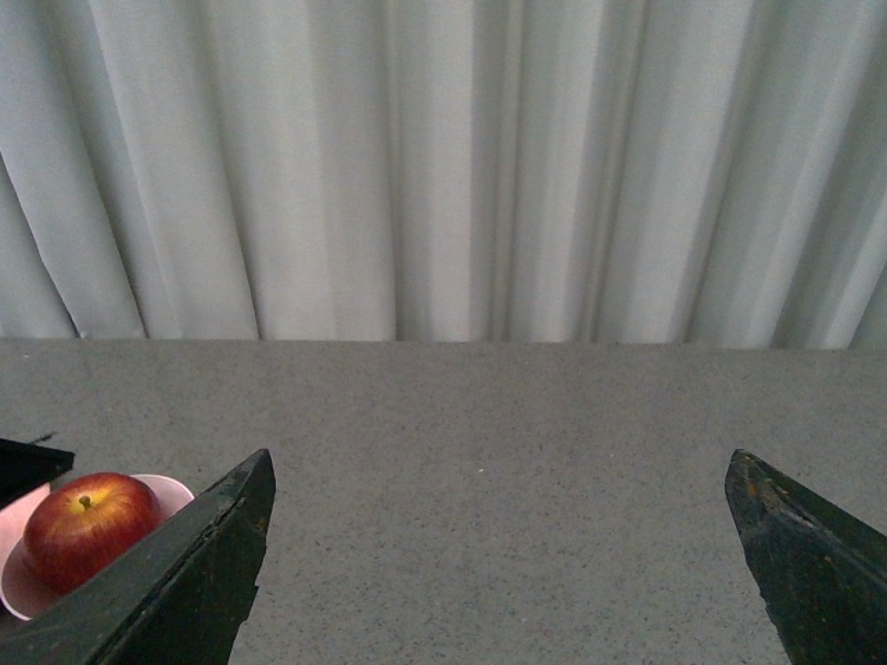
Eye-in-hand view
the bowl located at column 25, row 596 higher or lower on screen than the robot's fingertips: Lower.
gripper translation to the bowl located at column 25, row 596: 27.9 centimetres left; 25.1 centimetres down; 14.6 centimetres forward.
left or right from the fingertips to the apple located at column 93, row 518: Left.
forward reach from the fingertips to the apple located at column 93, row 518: 16.8 centimetres.
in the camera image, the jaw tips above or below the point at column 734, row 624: Above.
